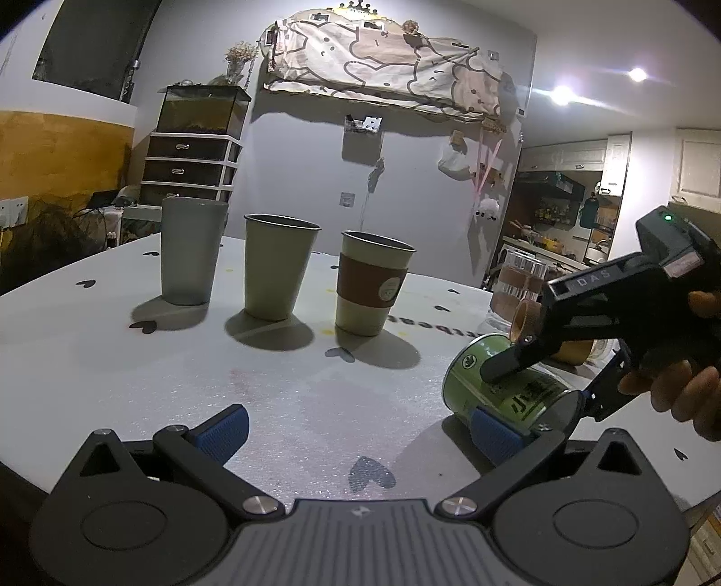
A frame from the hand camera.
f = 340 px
1. For someone standing across from the camera and looking straight back at it, is the grey plastic tumbler to the left or right of the green cup at x=504, y=383?
right
2. To make the plain beige metal cup at x=279, y=266's bounding box enclose the green cup at x=504, y=383 as well, do you extend it on the right or left side?
right
3. Which side of the image centre has room free of the grey plastic tumbler, left or right?
right
